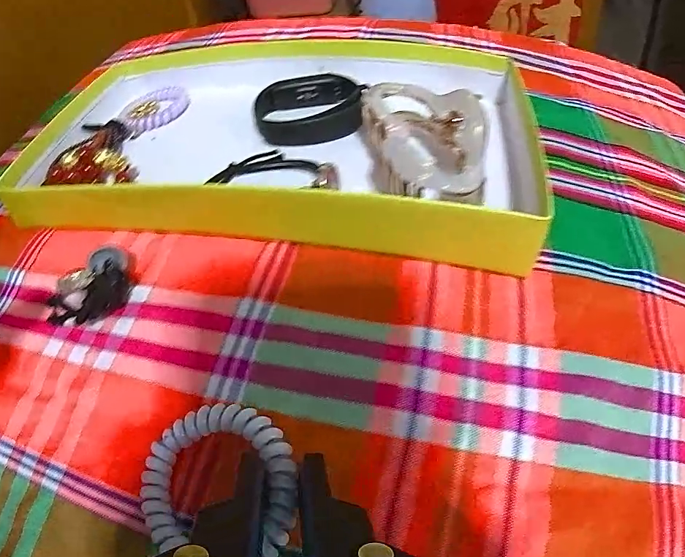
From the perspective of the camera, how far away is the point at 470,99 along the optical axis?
0.18 meters

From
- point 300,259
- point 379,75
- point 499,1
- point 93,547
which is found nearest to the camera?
point 93,547

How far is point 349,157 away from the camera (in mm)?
227

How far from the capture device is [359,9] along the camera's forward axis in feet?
3.03

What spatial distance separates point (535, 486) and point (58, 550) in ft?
0.54

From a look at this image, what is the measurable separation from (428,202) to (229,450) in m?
0.11

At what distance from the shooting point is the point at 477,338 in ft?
0.52

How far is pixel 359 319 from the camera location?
16.6 cm

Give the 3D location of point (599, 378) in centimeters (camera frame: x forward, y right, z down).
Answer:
(14.6, 9.8, 3.2)

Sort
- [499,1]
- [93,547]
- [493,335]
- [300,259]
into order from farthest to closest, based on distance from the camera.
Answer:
1. [499,1]
2. [300,259]
3. [493,335]
4. [93,547]

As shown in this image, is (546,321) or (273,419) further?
(546,321)

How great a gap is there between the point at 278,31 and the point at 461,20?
818 millimetres

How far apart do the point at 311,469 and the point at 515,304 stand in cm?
11.0

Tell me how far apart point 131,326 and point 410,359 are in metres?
0.11

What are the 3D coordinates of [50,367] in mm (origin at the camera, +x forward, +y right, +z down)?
(159, -123, 34)

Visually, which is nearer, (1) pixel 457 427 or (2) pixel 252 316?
(1) pixel 457 427

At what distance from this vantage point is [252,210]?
0.18m

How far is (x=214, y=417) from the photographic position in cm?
12.8

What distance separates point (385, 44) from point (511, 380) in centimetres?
21.4

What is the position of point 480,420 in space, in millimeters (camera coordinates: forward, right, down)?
(139, 47, 45)

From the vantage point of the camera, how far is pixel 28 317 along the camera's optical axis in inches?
6.97

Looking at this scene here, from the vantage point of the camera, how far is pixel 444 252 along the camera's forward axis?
17.7 cm
